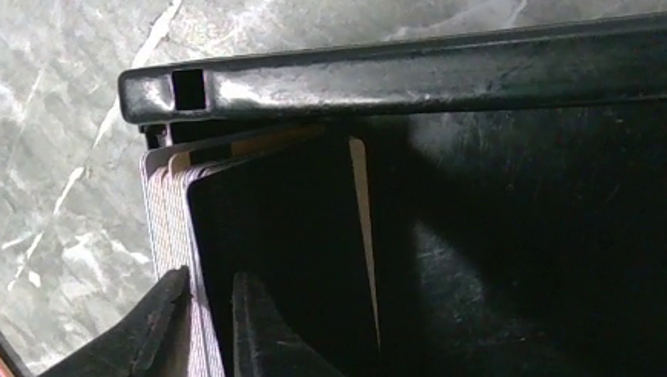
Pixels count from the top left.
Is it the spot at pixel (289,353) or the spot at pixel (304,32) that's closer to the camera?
The spot at pixel (289,353)
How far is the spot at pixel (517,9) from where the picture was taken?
16.2 centimeters
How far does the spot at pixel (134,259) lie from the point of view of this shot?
23.6 centimeters
